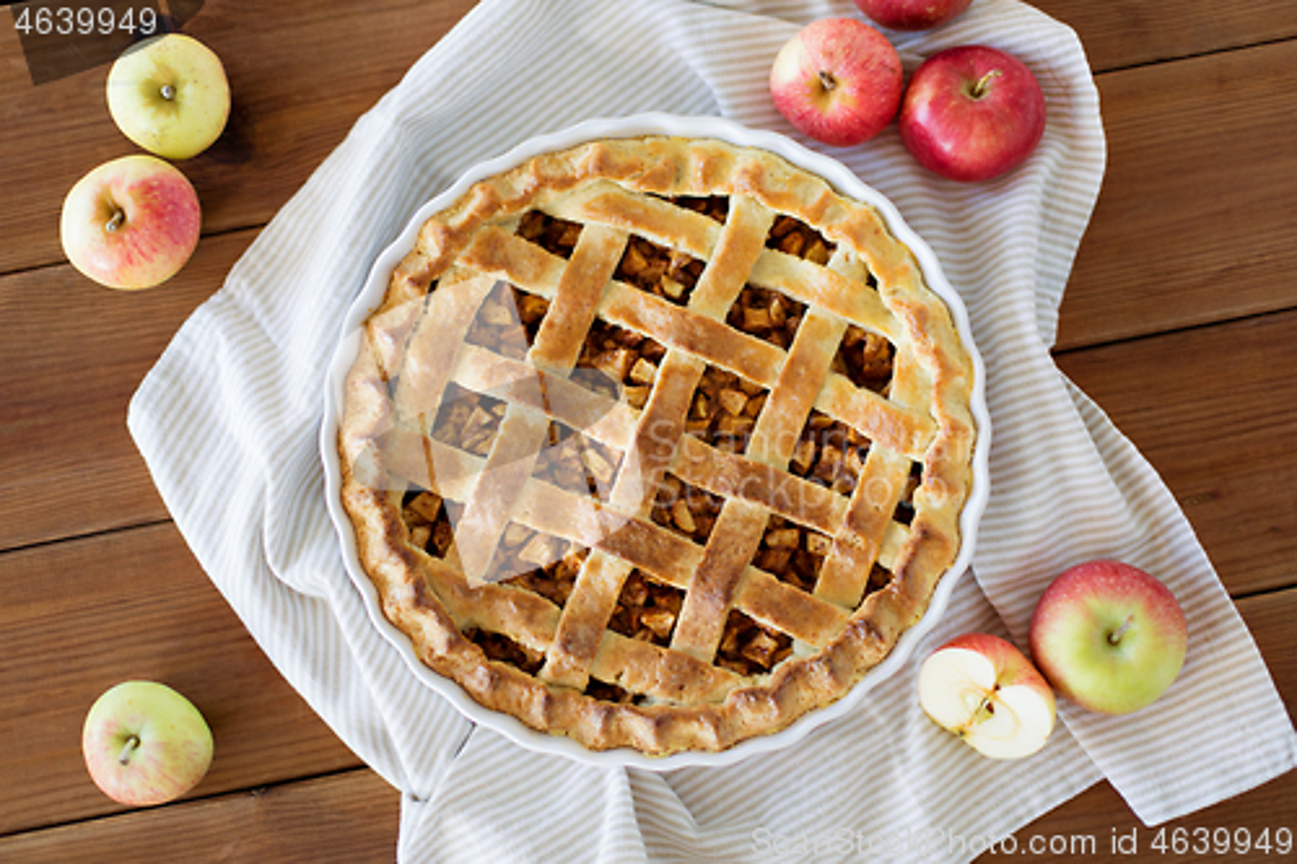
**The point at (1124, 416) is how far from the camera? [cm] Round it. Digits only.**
62

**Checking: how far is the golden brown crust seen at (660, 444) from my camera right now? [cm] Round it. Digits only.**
53

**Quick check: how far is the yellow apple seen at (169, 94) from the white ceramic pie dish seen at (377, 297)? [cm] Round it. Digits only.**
16

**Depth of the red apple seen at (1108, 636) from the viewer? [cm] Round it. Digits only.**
56

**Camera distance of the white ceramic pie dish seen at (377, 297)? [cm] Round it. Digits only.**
55

